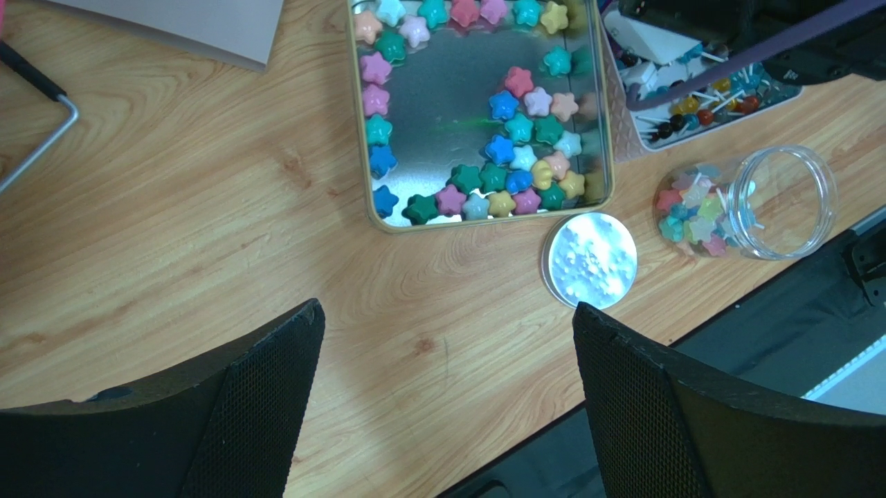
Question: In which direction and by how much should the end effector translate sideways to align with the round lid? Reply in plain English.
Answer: 0.119 m right, approximately.

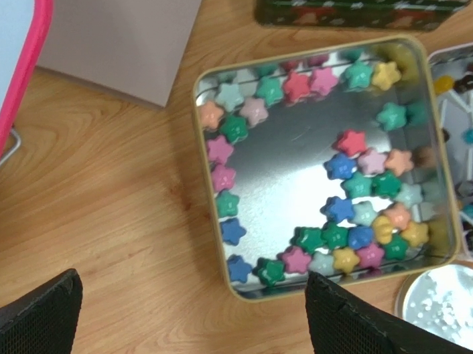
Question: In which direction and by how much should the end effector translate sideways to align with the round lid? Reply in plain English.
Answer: 0.220 m right, approximately.

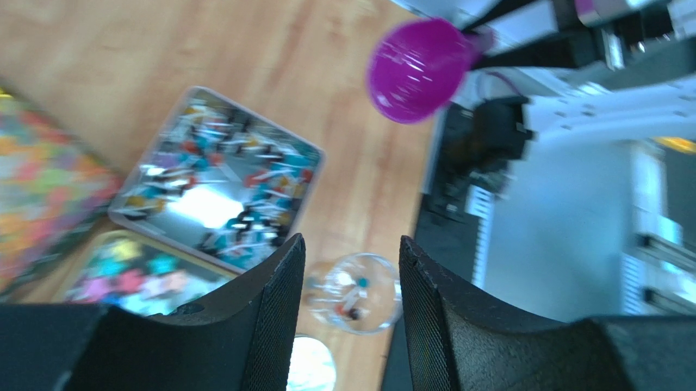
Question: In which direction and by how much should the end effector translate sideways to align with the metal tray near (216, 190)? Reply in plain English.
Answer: 0.164 m left, approximately.

